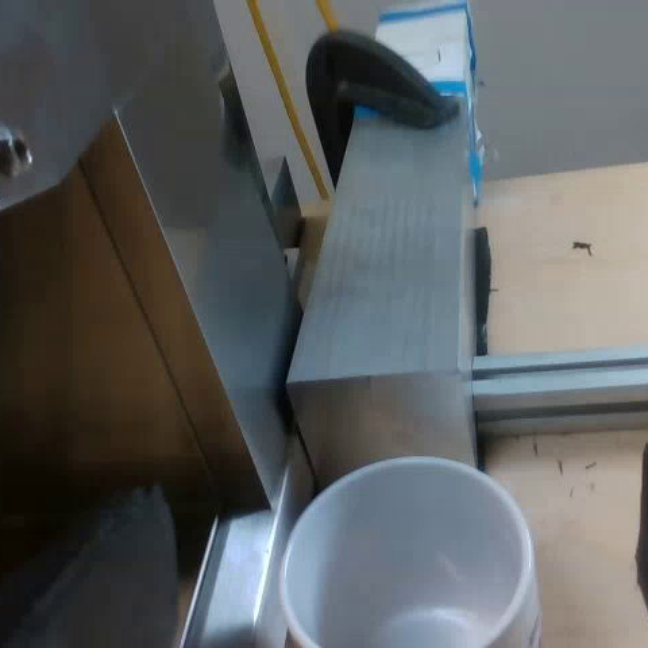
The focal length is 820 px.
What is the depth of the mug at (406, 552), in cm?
26.8
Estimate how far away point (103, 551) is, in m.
0.088
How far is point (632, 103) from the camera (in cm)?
105.4
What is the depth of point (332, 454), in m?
0.388
